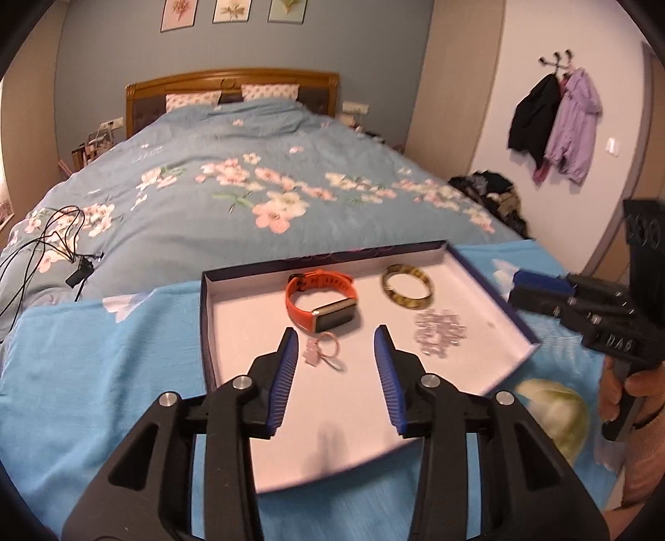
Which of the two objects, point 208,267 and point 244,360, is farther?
point 208,267

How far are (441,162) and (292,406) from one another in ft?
7.695

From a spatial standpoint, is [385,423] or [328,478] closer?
[328,478]

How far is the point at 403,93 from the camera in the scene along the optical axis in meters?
2.024

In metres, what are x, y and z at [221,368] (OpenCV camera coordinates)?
(-0.088, 0.077, 0.174)

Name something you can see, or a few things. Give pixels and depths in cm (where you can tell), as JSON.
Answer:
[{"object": "small pink ring", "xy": [322, 348]}, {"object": "light blue blanket", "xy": [83, 375]}, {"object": "tray", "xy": [457, 295], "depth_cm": 28.1}, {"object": "orange smartwatch", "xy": [322, 304]}, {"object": "amber bangle", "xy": [408, 287]}]

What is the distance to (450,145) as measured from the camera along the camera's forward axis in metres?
1.863

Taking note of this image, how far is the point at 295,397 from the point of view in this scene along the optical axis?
0.168 metres

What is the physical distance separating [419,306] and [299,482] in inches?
7.81

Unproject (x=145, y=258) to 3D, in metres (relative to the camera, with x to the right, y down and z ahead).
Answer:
(-0.301, -0.015, 0.324)

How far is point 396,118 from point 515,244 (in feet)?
7.563

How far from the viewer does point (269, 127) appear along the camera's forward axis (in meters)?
1.292

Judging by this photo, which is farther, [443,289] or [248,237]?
[248,237]

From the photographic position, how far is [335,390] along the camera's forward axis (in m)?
0.176

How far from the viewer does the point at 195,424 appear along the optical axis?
0.062 metres

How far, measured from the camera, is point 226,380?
0.548 feet

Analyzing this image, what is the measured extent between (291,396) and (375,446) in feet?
0.232

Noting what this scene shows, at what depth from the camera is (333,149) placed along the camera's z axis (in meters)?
1.054
